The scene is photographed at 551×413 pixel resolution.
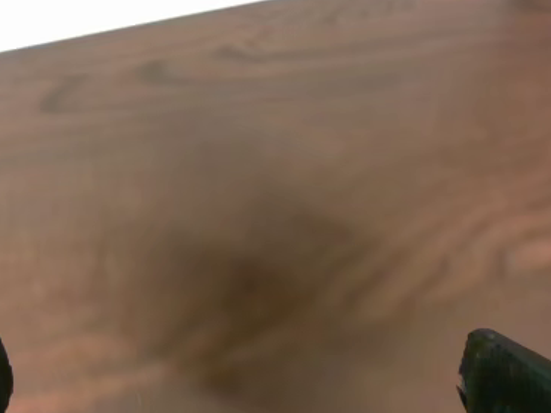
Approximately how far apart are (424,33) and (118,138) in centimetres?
31.2

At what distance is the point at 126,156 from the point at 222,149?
0.248 ft

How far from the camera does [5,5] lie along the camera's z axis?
15.58 inches

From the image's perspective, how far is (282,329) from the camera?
299mm

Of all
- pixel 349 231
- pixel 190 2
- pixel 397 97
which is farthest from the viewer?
pixel 190 2

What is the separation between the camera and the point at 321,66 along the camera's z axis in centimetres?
44.5

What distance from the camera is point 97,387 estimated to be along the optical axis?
0.270m

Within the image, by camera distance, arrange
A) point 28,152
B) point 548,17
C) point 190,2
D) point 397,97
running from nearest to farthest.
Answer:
1. point 28,152
2. point 397,97
3. point 190,2
4. point 548,17

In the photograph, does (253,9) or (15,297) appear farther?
(253,9)

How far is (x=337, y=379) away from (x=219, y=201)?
14.5 centimetres

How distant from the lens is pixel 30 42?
438 millimetres

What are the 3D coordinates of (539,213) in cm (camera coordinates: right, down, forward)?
(18.6, 0.4, 36.2)

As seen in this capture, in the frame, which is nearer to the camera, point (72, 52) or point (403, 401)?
point (403, 401)

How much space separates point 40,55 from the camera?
437 mm

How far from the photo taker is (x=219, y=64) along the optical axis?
440mm

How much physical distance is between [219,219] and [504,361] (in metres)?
0.269

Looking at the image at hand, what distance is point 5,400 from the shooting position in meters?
0.094

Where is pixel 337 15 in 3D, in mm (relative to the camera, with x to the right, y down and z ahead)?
(62, -194, 493)

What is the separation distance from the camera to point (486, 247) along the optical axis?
1.122 feet

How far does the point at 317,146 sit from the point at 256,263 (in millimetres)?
117

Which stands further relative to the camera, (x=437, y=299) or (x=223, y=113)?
(x=223, y=113)

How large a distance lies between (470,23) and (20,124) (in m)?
0.437

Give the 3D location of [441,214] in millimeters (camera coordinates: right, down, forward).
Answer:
(117, 6, 356)
